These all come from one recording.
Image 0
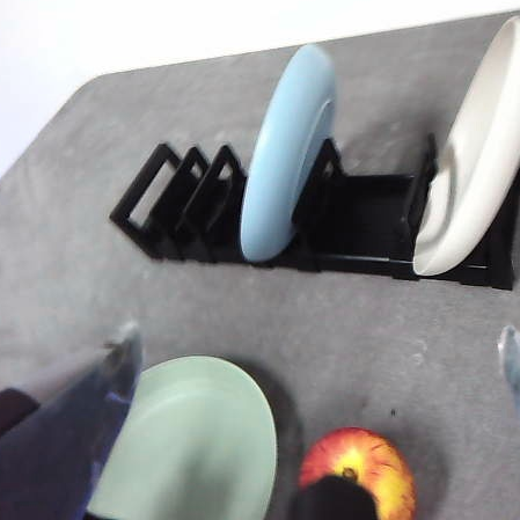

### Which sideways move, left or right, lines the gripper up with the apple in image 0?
right

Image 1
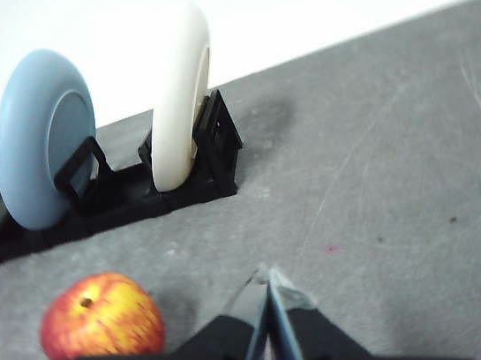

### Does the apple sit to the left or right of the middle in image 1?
left

